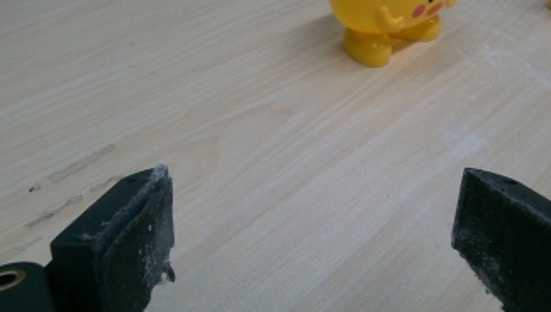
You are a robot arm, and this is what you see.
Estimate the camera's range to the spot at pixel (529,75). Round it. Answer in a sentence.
The estimated depth of the spot at pixel (529,75) from the camera is 11 inches.
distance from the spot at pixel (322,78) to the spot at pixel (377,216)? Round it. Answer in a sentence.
The spot at pixel (322,78) and the spot at pixel (377,216) are 5 inches apart.
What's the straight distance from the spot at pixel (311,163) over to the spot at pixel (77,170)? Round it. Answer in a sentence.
A string stretched from the spot at pixel (311,163) to the spot at pixel (77,170) would measure 6 inches.
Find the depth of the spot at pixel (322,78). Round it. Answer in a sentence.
Seen from the camera, the spot at pixel (322,78) lies at a depth of 11 inches.
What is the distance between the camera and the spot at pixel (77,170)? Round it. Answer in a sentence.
In camera coordinates, the spot at pixel (77,170) has a depth of 9 inches.
